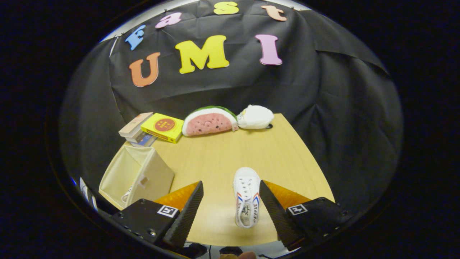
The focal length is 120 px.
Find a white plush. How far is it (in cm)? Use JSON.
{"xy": [256, 117], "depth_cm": 55.1}
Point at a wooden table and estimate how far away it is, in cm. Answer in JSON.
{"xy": [230, 154], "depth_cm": 46.3}
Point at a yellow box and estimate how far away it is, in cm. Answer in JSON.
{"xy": [163, 126], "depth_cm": 57.9}
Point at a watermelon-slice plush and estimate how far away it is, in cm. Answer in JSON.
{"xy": [209, 121], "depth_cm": 56.4}
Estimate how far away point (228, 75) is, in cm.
69.7
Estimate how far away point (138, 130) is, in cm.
53.1
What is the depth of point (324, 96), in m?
0.632
